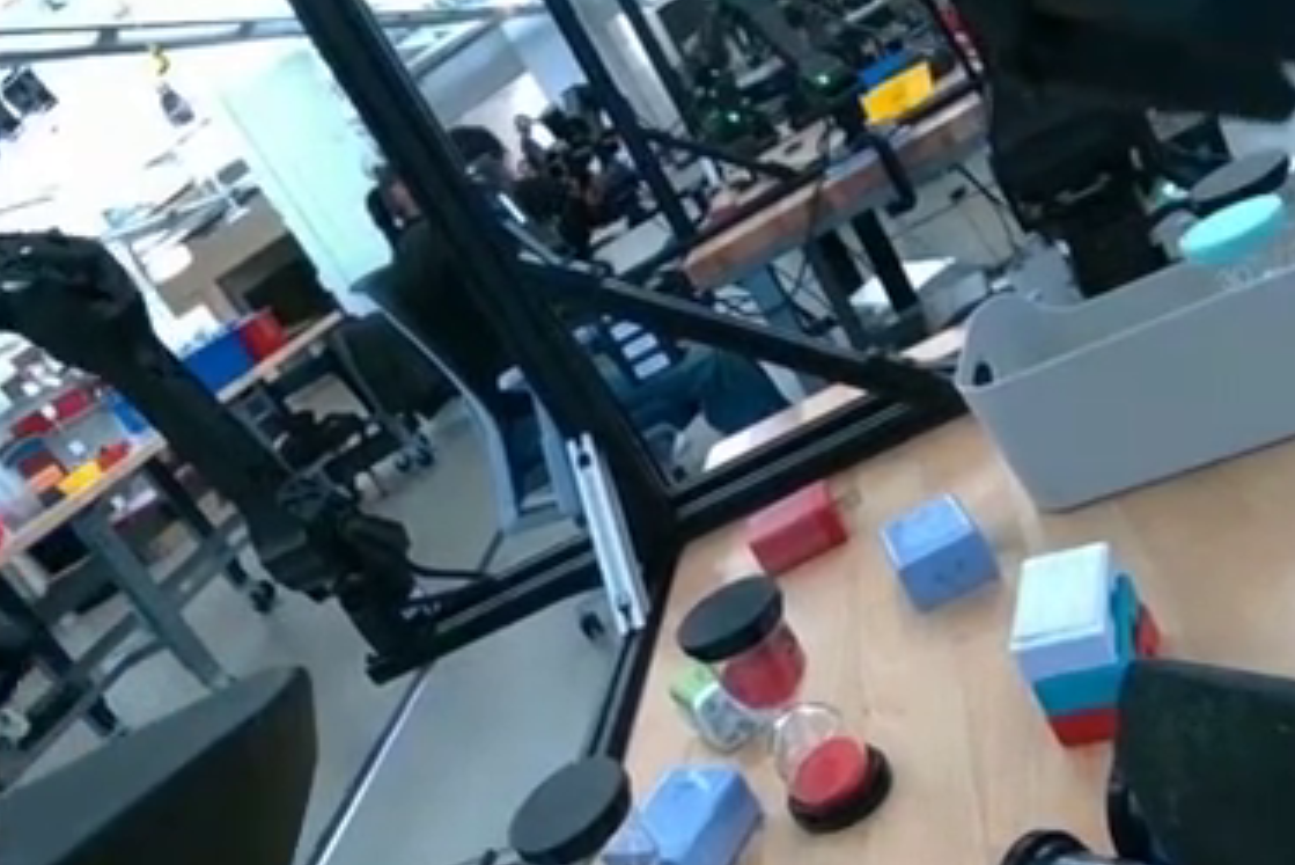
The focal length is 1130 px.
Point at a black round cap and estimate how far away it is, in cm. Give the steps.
Pixel: (571, 818)
Endpoints: (530, 859), (621, 768)
Apparent size = sqrt((621 - 530)^2 + (859 - 768)^2) = 129 px
Actual size ≈ 4.3 cm
Depth = focal length * actual size / apparent size = 1130 * 4.3 / 129 = 37.7 cm
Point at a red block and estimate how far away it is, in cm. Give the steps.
Pixel: (793, 529)
Endpoints: (752, 552), (839, 508)
Apparent size = sqrt((839 - 752)^2 + (552 - 508)^2) = 97 px
Actual size ≈ 6.0 cm
Depth = focal length * actual size / apparent size = 1130 * 6.0 / 97 = 69.9 cm
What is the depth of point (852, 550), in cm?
67.1
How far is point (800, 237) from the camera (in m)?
1.89
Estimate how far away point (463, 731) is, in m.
2.88
